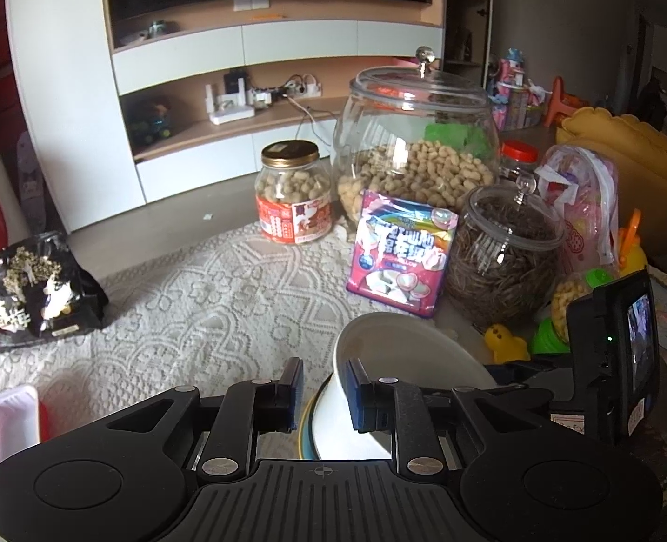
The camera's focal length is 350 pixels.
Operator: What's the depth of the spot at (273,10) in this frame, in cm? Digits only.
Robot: 135.1
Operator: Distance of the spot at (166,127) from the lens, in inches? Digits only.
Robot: 57.1
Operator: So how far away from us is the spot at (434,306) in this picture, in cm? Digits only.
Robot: 42.9
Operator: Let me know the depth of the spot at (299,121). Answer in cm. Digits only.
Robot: 163.2
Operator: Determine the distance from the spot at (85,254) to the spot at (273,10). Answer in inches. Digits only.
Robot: 57.1
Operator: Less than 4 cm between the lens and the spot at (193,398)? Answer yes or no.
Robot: No
